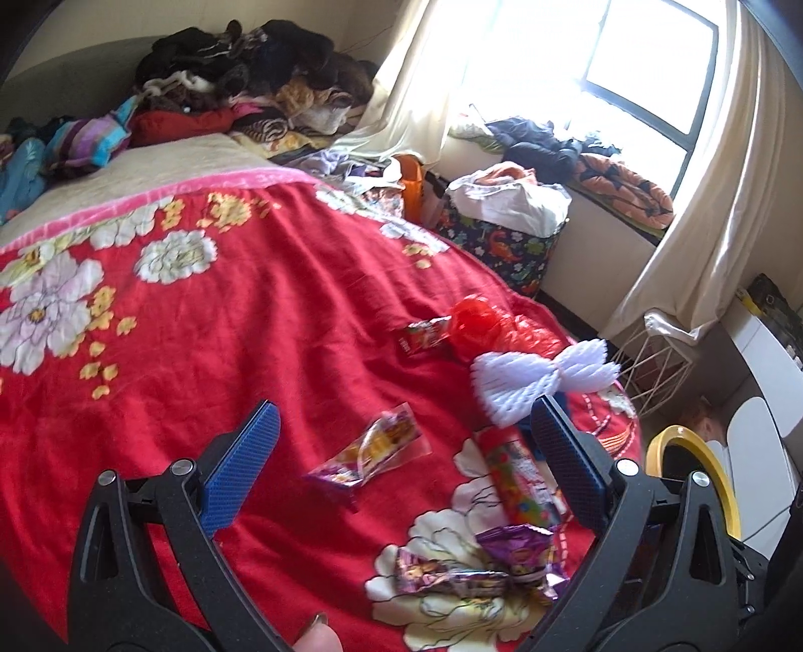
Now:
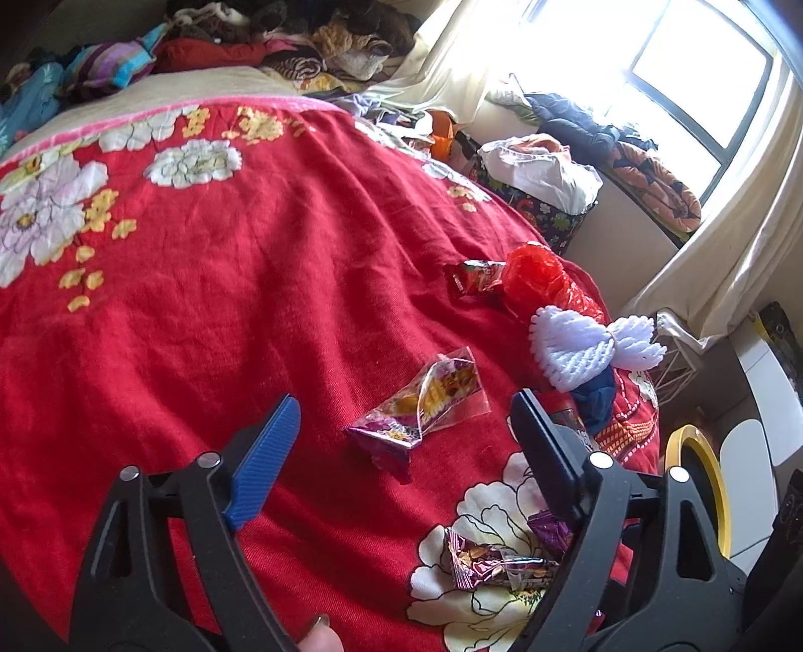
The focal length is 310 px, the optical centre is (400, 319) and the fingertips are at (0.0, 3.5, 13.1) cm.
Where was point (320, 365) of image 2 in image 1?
[287, 430]
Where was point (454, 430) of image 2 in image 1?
[401, 470]
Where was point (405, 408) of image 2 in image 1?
[353, 457]
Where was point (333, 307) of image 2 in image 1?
[297, 382]
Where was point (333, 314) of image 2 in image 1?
[298, 388]
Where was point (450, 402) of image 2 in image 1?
[396, 449]
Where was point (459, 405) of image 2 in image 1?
[404, 450]
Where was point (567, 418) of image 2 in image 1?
[510, 450]
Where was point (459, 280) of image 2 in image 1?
[406, 342]
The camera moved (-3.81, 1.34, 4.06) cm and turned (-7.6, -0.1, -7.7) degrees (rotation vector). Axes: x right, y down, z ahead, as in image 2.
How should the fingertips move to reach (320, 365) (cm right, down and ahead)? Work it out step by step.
In image 1: (287, 430)
Lens distortion: too large to triangulate
Depth by eye: about 13.8 cm
Right of the camera = (x - centre x) * depth / focal length = (320 - 400) * 13.8 / 310 = -3.6 cm
Down from the camera = (y - centre y) * depth / focal length = (365 - 319) * 13.8 / 310 = 2.0 cm
From the fingertips = (right, down, depth) - fingertips = (-3.6, 2.0, 13.8) - (0.0, 3.5, 13.1) = (-3.6, -1.5, 0.7) cm
Would closing now pinch that exact spot? maybe
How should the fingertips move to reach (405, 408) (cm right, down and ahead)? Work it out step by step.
In image 1: (353, 457)
Lens distortion: too large to triangulate
Depth by eye: about 12.9 cm
Right of the camera = (x - centre x) * depth / focal length = (405 - 400) * 12.9 / 310 = 0.2 cm
Down from the camera = (y - centre y) * depth / focal length = (408 - 319) * 12.9 / 310 = 3.7 cm
From the fingertips = (right, down, depth) - fingertips = (0.2, 3.7, 12.9) - (0.0, 3.5, 13.1) = (0.2, 0.2, -0.2) cm
Would closing now pinch that exact spot? yes
